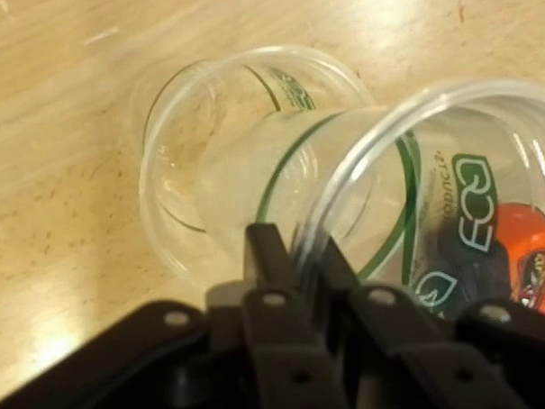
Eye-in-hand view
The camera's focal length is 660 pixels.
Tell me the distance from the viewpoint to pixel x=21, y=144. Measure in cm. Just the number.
30.4
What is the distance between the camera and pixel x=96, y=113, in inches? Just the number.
12.4
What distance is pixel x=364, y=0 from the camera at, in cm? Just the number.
35.3
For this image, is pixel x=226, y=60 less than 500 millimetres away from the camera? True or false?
true
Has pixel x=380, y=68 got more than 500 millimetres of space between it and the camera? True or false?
false
